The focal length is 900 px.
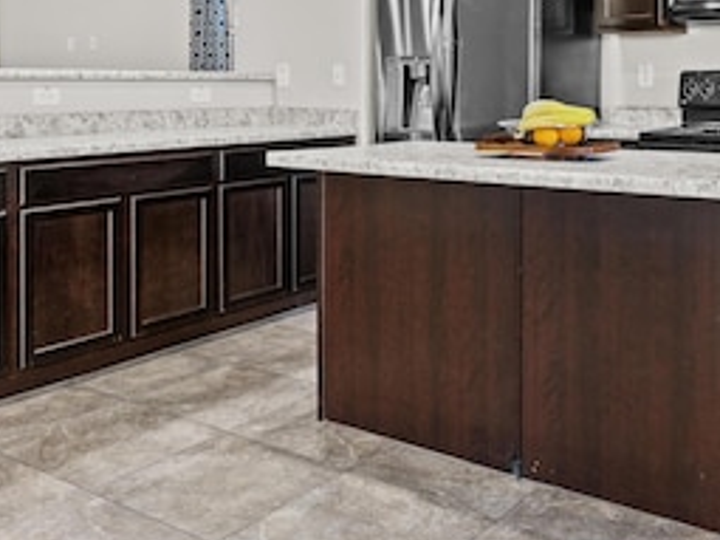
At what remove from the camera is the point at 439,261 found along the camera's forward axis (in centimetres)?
262

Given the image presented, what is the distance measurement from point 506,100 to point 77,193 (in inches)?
77.3

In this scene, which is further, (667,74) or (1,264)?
(667,74)

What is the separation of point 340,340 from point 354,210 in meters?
0.43

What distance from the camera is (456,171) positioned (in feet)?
7.53

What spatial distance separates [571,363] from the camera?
2.39 meters

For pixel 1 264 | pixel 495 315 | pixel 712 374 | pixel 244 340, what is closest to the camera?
pixel 712 374

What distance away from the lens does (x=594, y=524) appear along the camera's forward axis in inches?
90.7

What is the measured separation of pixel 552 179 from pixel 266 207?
2241mm

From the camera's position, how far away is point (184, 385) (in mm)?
3487

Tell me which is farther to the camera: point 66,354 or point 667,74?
point 667,74

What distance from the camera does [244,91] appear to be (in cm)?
481

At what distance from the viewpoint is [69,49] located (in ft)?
25.2

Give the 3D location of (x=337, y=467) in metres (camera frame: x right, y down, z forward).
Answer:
(-0.06, 0.55, 2.70)

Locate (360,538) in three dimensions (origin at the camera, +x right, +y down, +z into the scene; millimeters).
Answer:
(8, 629, 2290)

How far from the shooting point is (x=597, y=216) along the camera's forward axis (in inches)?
89.1

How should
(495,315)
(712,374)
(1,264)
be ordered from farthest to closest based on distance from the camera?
1. (1,264)
2. (495,315)
3. (712,374)

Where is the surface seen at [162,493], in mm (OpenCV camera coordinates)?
(-521, 582, 2592)

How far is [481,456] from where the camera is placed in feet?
8.68

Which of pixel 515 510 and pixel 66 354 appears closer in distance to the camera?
pixel 515 510

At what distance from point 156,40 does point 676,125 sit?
431cm

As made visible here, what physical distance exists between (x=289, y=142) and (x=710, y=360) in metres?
2.53

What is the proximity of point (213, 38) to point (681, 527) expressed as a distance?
16.1 feet
